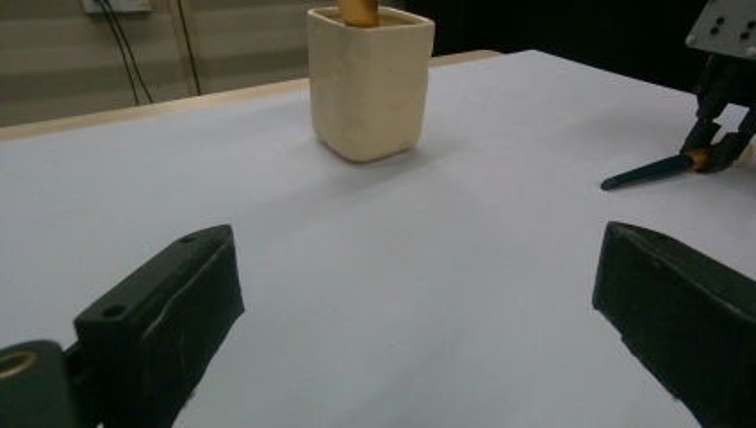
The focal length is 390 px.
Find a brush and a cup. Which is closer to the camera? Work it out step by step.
Brush: pixel (646, 170), depth ≈ 32.9 cm
Cup: pixel (371, 81), depth ≈ 28.4 cm
Compare the depths: 28.4 < 32.9
Closer to the camera: cup
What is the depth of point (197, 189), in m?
0.288
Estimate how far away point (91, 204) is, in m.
0.268
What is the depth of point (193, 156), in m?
0.330
